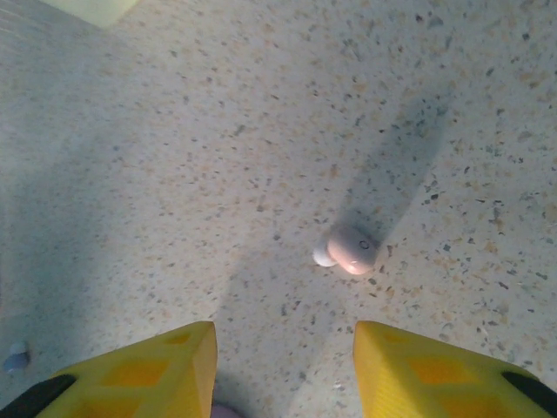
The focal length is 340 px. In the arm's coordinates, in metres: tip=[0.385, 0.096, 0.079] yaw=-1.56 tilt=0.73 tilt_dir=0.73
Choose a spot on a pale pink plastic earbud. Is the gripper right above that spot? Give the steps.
Pale pink plastic earbud: at (346, 248)
Spot straight below the gripper: (360, 298)
Gap right in the image ≈ -0.001 m
Gap up in the image ≈ 0.022 m
Image right, in the arm's axes = (cos(yaw), sin(yaw)) = (cos(-1.56), sin(-1.56)) = (0.011, -1.000)
Image up, in the arm's axes = (-sin(yaw), cos(yaw)) = (1.000, 0.011)
Move = gap right × image right + gap up × image up = -0.001 × (0.011, -1.000) + 0.022 × (1.000, 0.011) = (0.022, 0.001) m
Goal = tip + move = (0.385, 0.096) + (0.022, 0.001) = (0.407, 0.097) m
Length of the move = √(0.022² + 0.001²) = 0.022 m
Lined up (within 0.02 m)? 0.022 ≥ 0.02, so no
